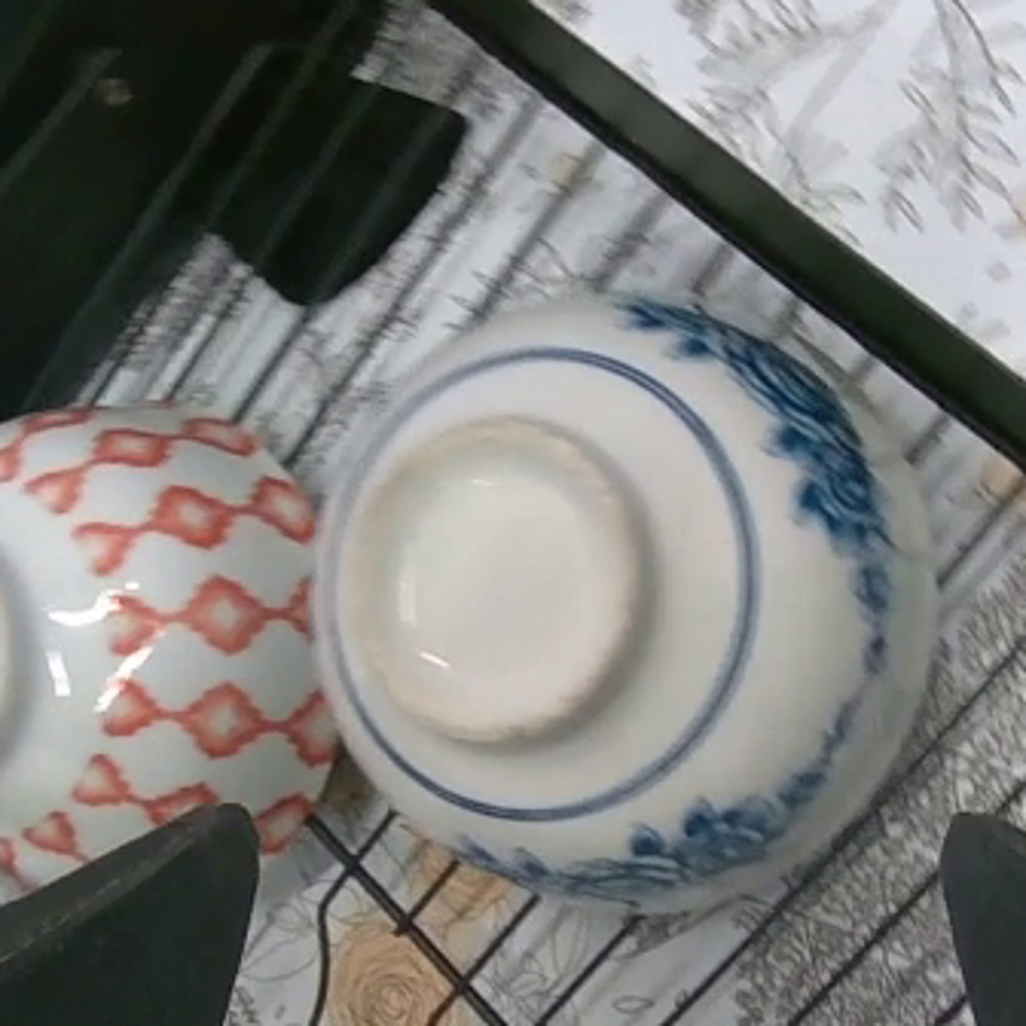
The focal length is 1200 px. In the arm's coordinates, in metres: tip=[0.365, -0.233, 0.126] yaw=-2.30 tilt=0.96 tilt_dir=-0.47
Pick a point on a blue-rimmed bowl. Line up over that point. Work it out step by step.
Blue-rimmed bowl: pixel (627, 551)
Spot straight below the gripper: (688, 816)
Error right in the picture ≈ -0.004 m
Error up in the picture ≈ 0.039 m
Picture right, in the arm's axes = (cos(yaw), sin(yaw)) = (cos(-2.30), sin(-2.30)) = (-0.666, -0.746)
Picture up, in the arm's axes = (-sin(yaw), cos(yaw)) = (0.746, -0.666)
Move = error right · picture right + error up · picture up = -0.004 · (-0.666, -0.746) + 0.039 · (0.746, -0.666) = (0.032, -0.023) m
Target = tip + move = (0.365, -0.233) + (0.032, -0.023) = (0.397, -0.256) m
Length of the move = √(0.032² + (-0.023)²) = 0.039 m
Lined up already (within 0.02 m)? 0.039 ≥ 0.02, so no
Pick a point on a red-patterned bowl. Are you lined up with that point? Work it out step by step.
Red-patterned bowl: pixel (65, 648)
Spot straight below the gripper: (688, 816)
Error right in the picture ≈ -0.118 m
Error up in the picture ≈ 0.029 m
Picture right, in the arm's axes = (cos(yaw), sin(yaw)) = (cos(-2.30), sin(-2.30)) = (-0.666, -0.746)
Picture up, in the arm's axes = (-sin(yaw), cos(yaw)) = (0.746, -0.666)
Move = error right · picture right + error up · picture up = -0.118 · (-0.666, -0.746) + 0.029 · (0.746, -0.666) = (0.100, 0.069) m
Target = tip + move = (0.365, -0.233) + (0.100, 0.069) = (0.465, -0.164) m
Length of the move = √(0.100² + 0.069²) = 0.121 m
Lined up (within 0.02 m)? 0.121 ≥ 0.02, so no
